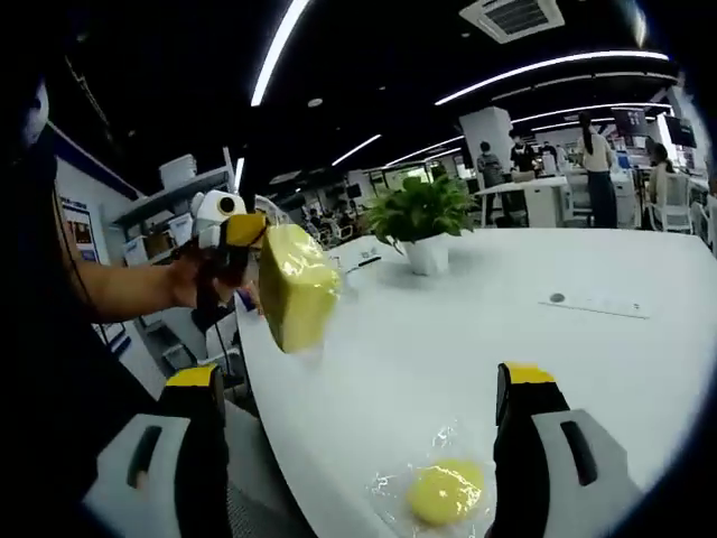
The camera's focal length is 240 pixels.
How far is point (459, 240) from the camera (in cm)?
103.7
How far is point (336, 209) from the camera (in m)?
5.933
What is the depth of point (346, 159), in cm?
581.4
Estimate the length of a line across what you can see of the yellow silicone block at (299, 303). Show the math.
True span ≈ 9.8 cm
Endpoints: (299, 226), (299, 351)
Span in the image = 351 − 226 = 125 px
